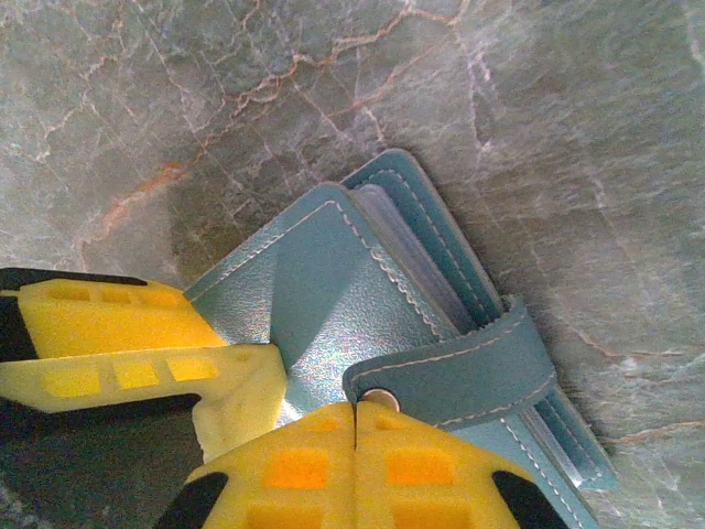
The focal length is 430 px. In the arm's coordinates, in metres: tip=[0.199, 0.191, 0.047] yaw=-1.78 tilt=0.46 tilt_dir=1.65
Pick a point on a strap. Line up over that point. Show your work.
Strap: at (483, 375)
Where the gripper would land: (409, 330)
Error right in the image: about 0.022 m
Error up in the image: about 0.012 m, ignoring height (the point only appears below the landing spot because of the viewpoint)
Image right, in the arm's axes = (cos(yaw), sin(yaw)) = (cos(-1.78), sin(-1.78)) = (-0.208, -0.978)
Image up, in the arm's axes = (-sin(yaw), cos(yaw)) = (0.978, -0.208)
Move = error right * image right + error up * image up = 0.022 * (-0.208, -0.978) + 0.012 * (0.978, -0.208) = (0.007, -0.024) m
Goal = tip + move = (0.199, 0.191) + (0.007, -0.024) = (0.206, 0.167) m
Length of the move = sqrt(0.007^2 + (-0.024)^2) = 0.025 m
Already lined up (within 0.02 m)? 0.025 >= 0.02, so no
